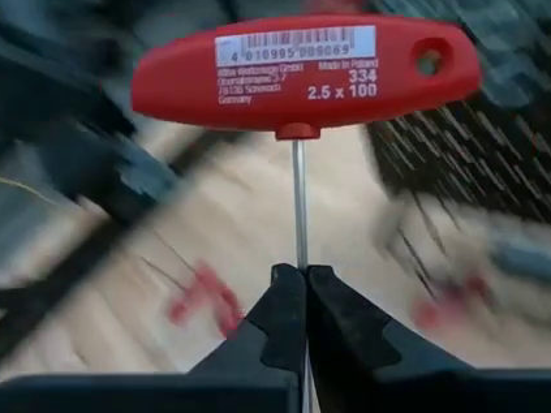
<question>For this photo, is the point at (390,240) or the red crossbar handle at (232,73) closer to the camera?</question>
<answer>red crossbar handle at (232,73)</answer>
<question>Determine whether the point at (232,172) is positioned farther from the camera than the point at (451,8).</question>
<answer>yes</answer>
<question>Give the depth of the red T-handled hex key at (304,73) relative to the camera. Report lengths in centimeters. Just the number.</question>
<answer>9.8</answer>
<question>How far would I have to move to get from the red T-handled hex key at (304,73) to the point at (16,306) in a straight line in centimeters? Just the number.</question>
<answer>63.5</answer>
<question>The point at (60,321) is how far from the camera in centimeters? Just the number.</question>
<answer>56.1</answer>
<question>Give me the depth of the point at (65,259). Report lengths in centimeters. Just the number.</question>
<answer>61.1</answer>
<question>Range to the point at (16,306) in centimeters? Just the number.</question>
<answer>58.2</answer>
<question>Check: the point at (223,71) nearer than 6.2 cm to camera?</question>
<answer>no</answer>
